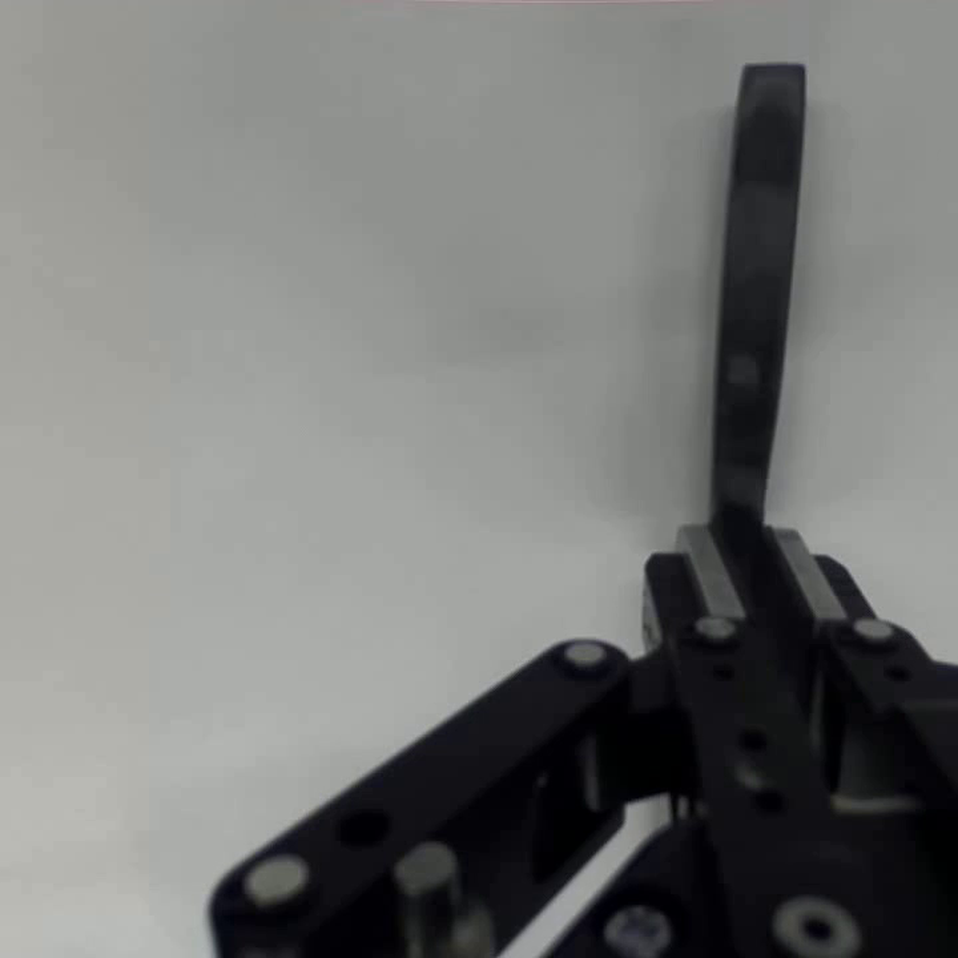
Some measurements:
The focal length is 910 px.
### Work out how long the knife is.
7.2 centimeters

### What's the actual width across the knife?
1.1 centimeters

